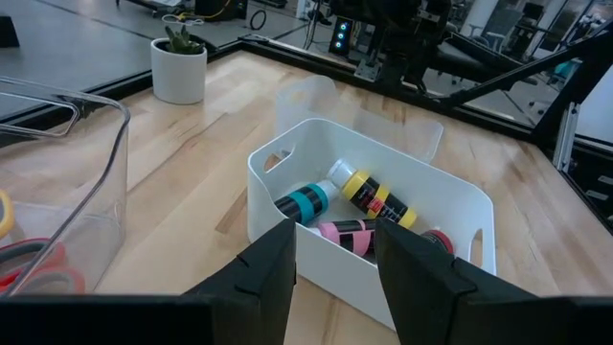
Sideways move to line up with the white bin located at (452, 205), please. (in cm) Tell me briefly.
Answer: Estimate: 12.8 centimeters to the right.
How should the jaws travel relative to themselves to get to the red scissors located at (52, 276) in cm? Answer in a sentence.
Answer: The move is 18.0 centimeters to the left, 7.6 centimeters down and 7.0 centimeters forward.
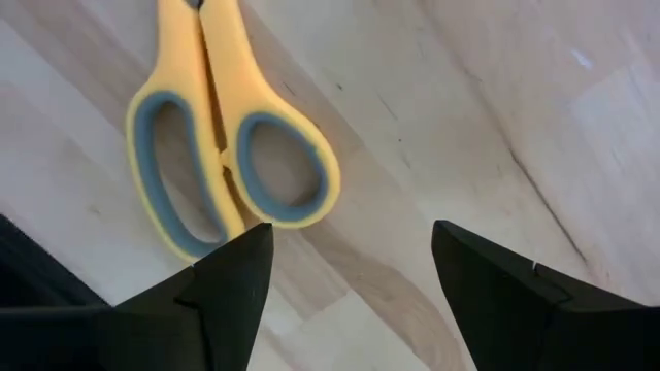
Sideways move to line up with the yellow scissors located at (200, 27), please. (in cm) Tell me briefly.
Answer: Estimate: 5.3 centimeters to the left.
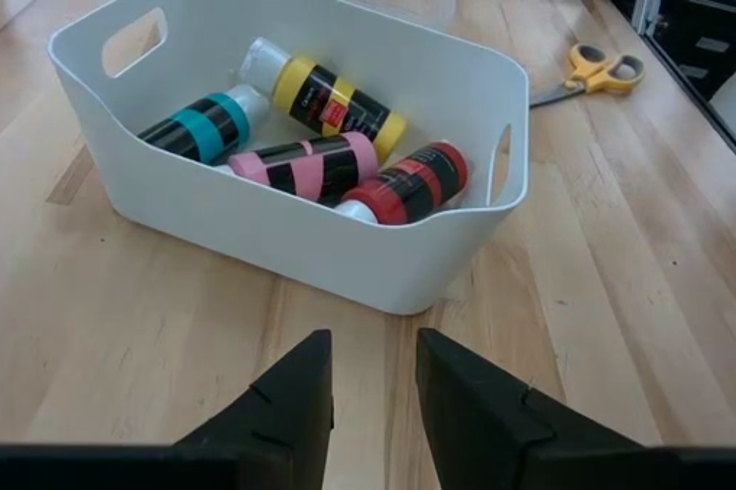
Sideways move to line up with the white bin located at (454, 86), please. (in cm) Tell me briefly.
Answer: Estimate: 5.6 centimeters to the right.
